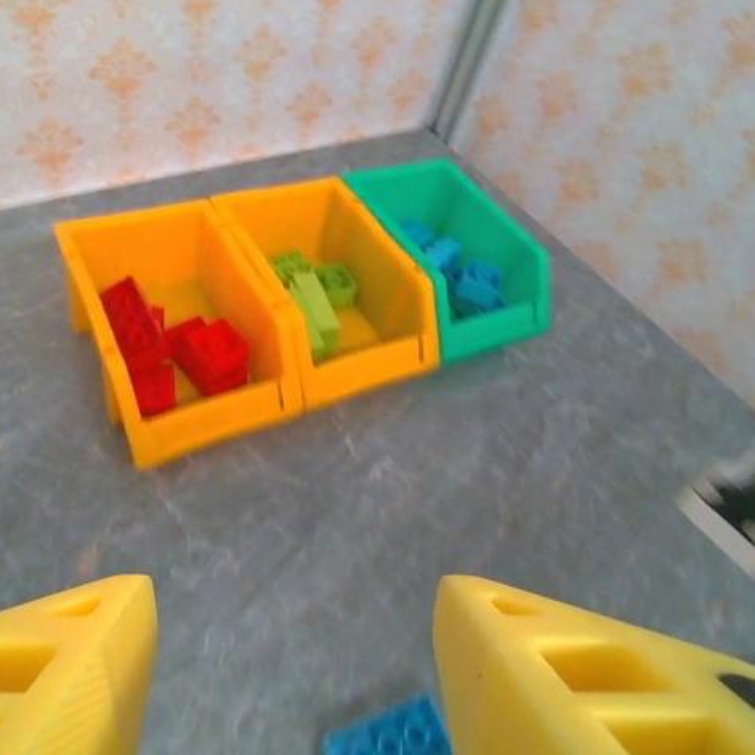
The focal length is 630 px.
> If the image is given a quarter turn clockwise, would the small red studded plastic brick at [153, 385] end up above or below the blue brick at [409, 730]?
above
> Rotate the picture 90 degrees clockwise. Does the blue brick at [409, 730] end up above or below the small red studded plastic brick at [153, 385]?
below
